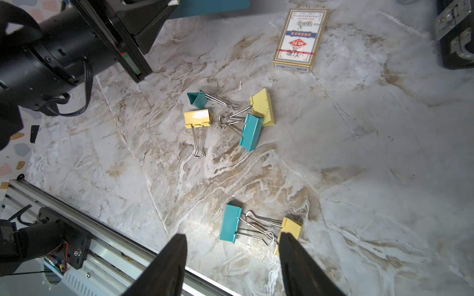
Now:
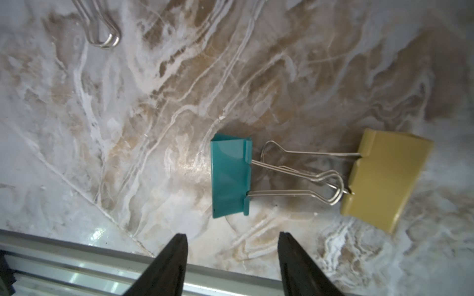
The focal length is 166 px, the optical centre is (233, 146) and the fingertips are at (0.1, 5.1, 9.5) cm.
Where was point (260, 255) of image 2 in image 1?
[235, 274]
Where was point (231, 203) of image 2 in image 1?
[227, 235]
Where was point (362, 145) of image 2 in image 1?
[281, 222]
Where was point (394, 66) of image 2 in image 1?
[296, 195]
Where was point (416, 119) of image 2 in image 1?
[305, 218]
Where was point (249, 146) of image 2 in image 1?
[240, 211]
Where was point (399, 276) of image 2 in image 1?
out of view
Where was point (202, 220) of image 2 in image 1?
[211, 244]
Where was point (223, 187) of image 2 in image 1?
[226, 226]
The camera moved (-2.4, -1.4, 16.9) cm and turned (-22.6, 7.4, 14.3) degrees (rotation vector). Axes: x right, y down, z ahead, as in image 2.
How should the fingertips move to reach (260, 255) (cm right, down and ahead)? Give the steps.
Same point in image 1: (235, 274)
Lens distortion: small, but non-square pixels can throw off triangulation
Depth ≈ 13.8 cm
Right of the camera ≈ 2.2 cm
Down from the camera ≈ 8.4 cm
Offset = (right, down, depth) − fingertips = (2.2, 8.4, 13.8) − (0.1, 5.1, 9.5) = (2.1, 3.3, 4.3) cm
Is that point where the fingertips would close? no
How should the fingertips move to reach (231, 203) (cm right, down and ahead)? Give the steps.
Same point in image 1: (227, 235)
Lens distortion: small, but non-square pixels can throw off triangulation
Depth ≈ 11.1 cm
Right of the camera ≈ -0.2 cm
Down from the camera ≈ 3.5 cm
Offset = (right, down, depth) − fingertips = (-0.2, 3.5, 11.1) − (0.1, 5.1, 9.5) = (-0.3, -1.6, 1.6) cm
Is that point where the fingertips would close? no
